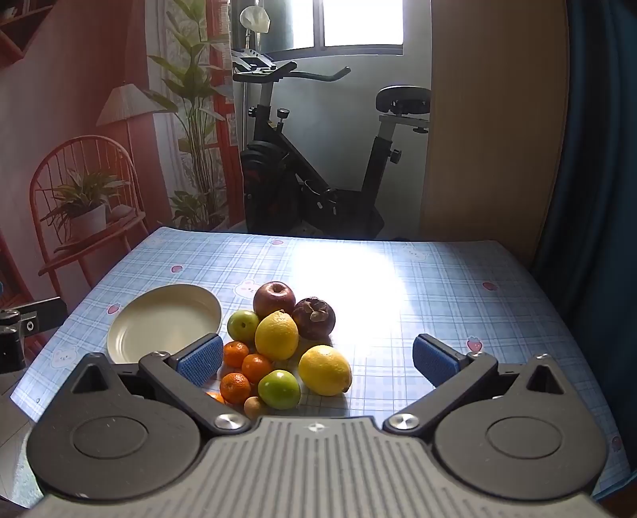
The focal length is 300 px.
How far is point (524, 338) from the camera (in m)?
0.37
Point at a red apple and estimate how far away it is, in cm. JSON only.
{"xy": [275, 295], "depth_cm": 40.5}
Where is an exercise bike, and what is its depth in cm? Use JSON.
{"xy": [284, 191], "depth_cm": 132.9}
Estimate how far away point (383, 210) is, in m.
1.44
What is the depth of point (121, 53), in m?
0.63
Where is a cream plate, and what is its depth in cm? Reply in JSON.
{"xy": [169, 317], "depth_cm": 43.9}
